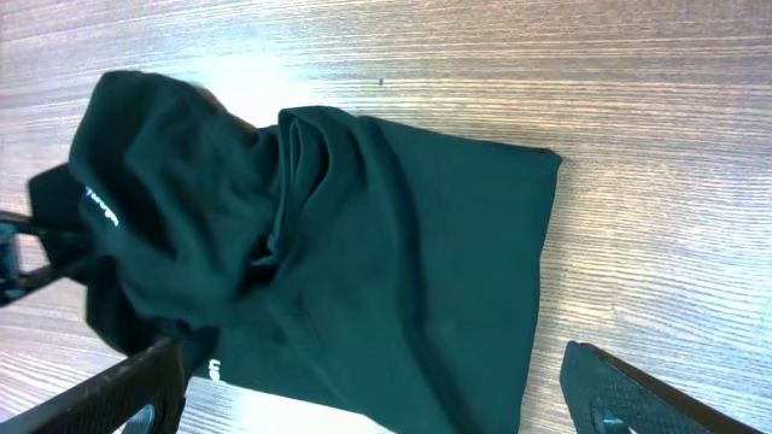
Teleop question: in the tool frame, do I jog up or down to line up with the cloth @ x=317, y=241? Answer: down
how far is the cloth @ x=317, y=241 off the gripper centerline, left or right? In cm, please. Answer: left: 4.7 cm
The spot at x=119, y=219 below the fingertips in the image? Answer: no
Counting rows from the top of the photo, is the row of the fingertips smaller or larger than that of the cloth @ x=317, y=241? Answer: larger
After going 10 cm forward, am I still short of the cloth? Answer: yes
